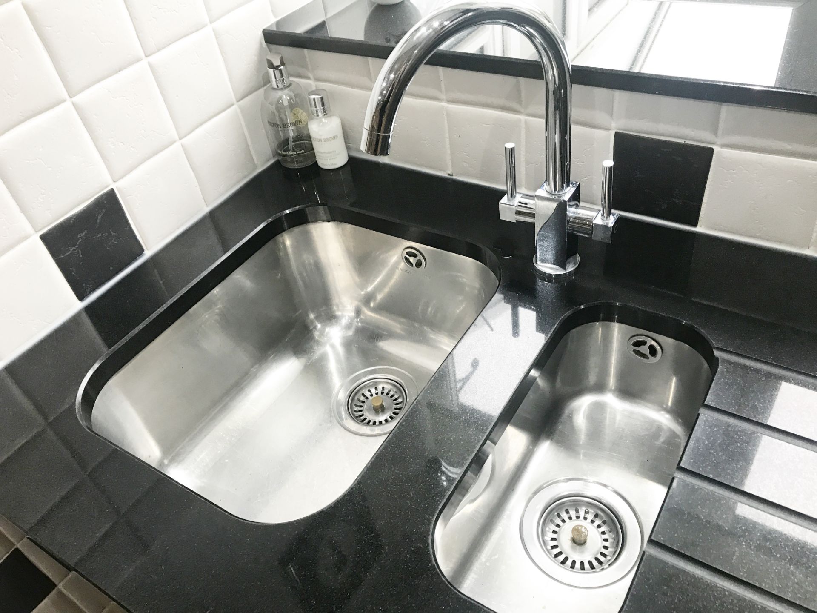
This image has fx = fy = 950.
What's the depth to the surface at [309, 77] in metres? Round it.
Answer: 1.16
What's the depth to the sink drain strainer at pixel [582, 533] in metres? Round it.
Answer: 0.90
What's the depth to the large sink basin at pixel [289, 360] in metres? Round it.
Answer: 1.14
